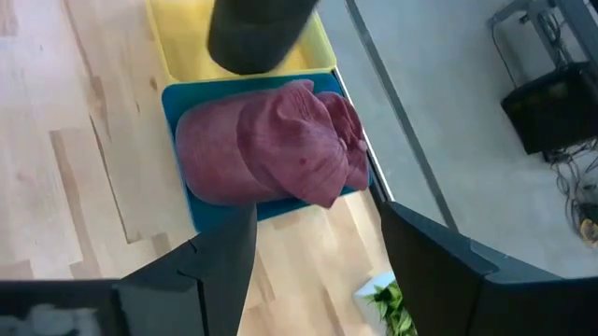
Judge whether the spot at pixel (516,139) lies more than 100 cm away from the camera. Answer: yes
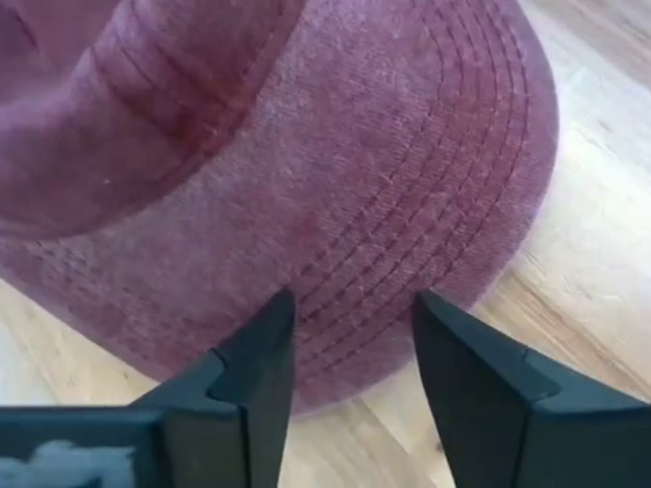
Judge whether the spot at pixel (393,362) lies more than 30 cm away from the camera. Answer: no
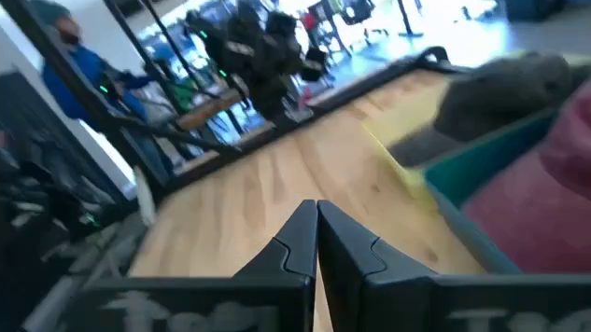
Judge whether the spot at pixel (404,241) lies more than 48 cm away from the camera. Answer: no
